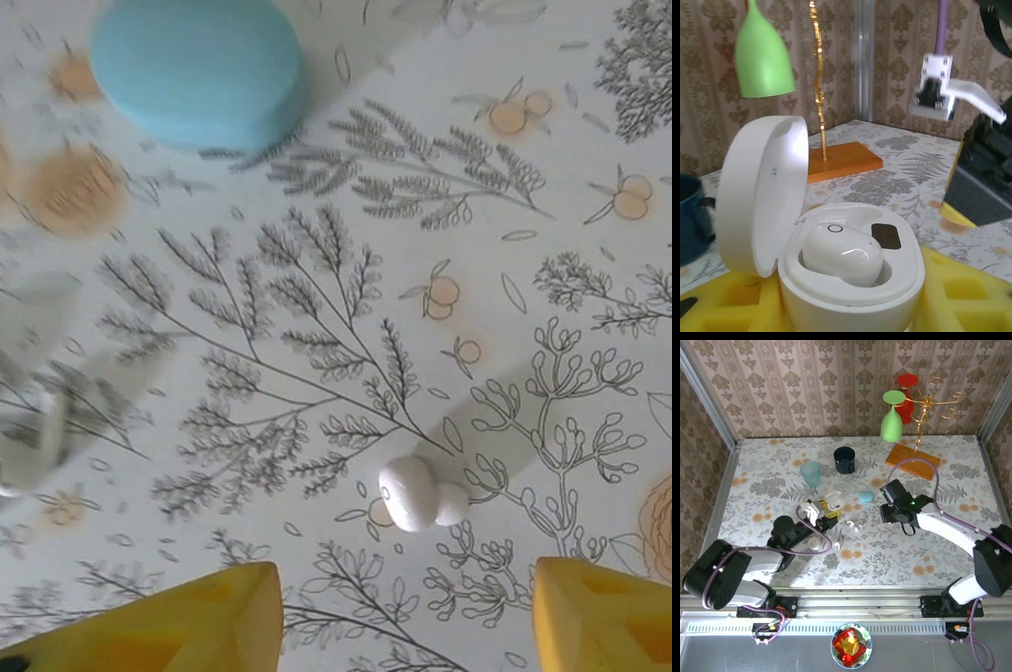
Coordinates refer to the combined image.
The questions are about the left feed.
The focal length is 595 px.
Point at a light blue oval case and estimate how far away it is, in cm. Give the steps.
Pixel: (199, 69)
Opposite edges: (95, 77), (304, 77)
Apparent size = 304 - 95 = 209 px
Real size: about 5.8 cm
Distance = focal length * real size / apparent size = 595 * 5.8 / 209 = 16.5 cm
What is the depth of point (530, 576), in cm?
17.8
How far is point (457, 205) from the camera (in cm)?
18.7
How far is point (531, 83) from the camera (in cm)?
19.1
